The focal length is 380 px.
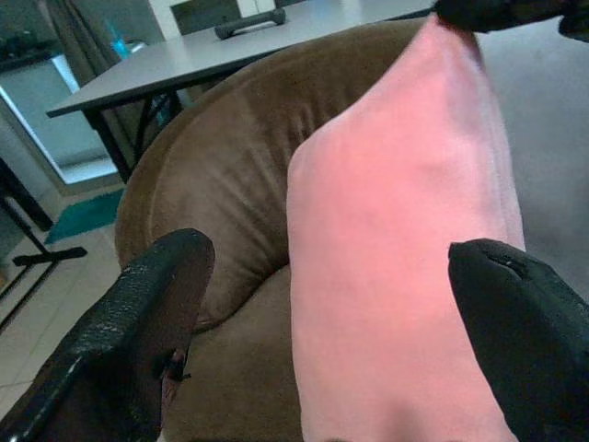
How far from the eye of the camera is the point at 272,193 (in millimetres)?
694

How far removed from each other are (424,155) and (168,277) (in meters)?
0.22

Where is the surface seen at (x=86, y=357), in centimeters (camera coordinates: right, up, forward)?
(-3.2, -2.1, 5.6)

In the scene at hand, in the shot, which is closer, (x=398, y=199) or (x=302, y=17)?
(x=398, y=199)

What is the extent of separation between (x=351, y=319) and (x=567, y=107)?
0.32 meters

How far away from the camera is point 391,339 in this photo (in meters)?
0.28

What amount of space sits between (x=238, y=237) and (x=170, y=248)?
592mm

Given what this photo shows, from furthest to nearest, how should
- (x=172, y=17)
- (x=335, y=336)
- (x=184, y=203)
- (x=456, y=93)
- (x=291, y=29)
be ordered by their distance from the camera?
(x=172, y=17), (x=291, y=29), (x=184, y=203), (x=335, y=336), (x=456, y=93)

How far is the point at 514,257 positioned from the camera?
0.08m

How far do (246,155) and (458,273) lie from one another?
60.2 centimetres

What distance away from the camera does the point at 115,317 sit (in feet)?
0.20

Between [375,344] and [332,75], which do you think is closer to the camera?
[375,344]

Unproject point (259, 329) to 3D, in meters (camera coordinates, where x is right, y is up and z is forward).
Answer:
(-0.068, -0.180, 0.622)

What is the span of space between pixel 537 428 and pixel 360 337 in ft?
0.77

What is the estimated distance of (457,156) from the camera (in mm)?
246

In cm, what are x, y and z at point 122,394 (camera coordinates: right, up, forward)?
(-2.9, -2.8, 6.1)

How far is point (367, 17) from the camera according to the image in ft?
2.59

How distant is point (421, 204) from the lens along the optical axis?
258mm

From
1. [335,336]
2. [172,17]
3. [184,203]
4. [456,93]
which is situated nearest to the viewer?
[456,93]

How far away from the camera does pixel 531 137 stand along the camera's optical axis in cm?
40.9

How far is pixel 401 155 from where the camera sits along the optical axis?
0.853 ft

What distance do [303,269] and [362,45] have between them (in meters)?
0.48
